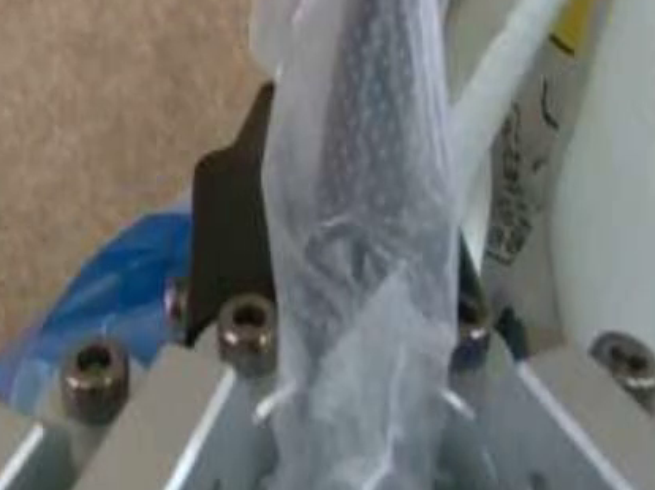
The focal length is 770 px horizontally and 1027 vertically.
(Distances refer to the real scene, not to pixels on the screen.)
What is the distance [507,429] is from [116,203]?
15.02 inches

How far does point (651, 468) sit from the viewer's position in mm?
83

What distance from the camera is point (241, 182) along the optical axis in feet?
0.412

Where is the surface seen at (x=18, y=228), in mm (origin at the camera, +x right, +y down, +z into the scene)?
(-174, -6, 420)

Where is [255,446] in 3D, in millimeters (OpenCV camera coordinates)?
(-9, 19, 98)

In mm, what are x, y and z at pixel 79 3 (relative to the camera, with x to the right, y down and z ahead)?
(-156, -114, 465)

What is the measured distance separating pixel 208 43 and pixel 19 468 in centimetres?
42.8

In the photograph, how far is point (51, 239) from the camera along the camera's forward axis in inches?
16.81

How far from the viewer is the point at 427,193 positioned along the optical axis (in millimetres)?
108

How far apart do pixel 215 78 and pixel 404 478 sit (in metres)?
0.403

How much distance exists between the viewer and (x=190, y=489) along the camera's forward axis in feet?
0.263

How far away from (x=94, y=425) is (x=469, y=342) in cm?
5.1

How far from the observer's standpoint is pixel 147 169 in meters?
0.460

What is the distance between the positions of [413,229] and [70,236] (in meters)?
0.362

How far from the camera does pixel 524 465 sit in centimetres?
9.6

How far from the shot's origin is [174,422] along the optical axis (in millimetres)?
83

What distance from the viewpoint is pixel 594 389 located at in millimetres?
93

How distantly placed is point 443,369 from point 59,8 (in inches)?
16.30
